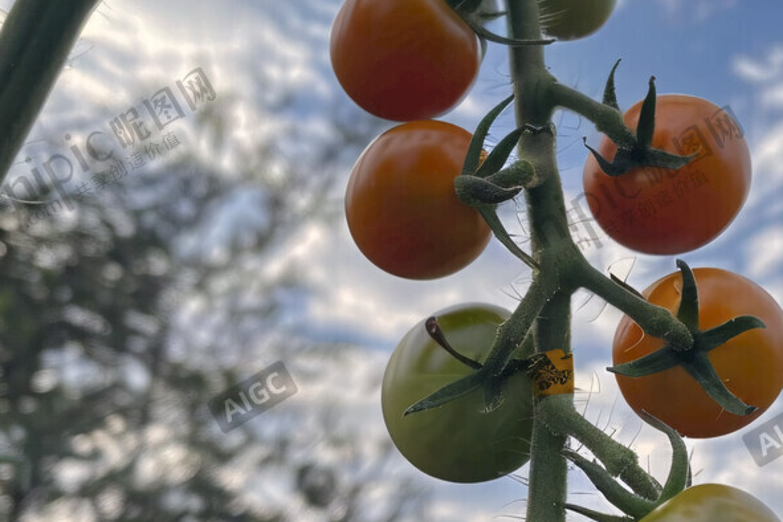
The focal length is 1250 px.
The orange tomato located at column 730, row 359 nearer to the lens than the spot at column 394, row 0?
Yes.
The spot at column 567, row 447 nearer to the lens than the spot at column 439, row 236?
Yes.
I want to know how far the spot at column 432, row 452 is from the camera. Use cm.
Roughly 20.3 cm.
distance from the orange tomato located at column 730, row 359 to the spot at column 432, row 452 (cm)?
Roughly 5.0 cm.
